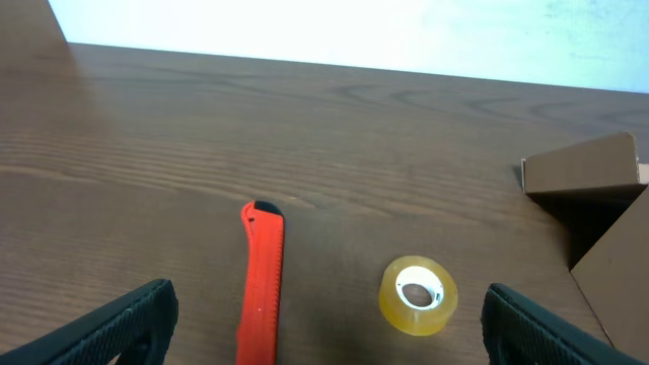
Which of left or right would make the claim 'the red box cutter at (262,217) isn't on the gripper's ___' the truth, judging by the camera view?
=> right
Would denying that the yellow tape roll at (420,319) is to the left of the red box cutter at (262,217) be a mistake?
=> no
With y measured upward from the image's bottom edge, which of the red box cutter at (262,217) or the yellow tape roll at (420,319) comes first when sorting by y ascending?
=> the yellow tape roll
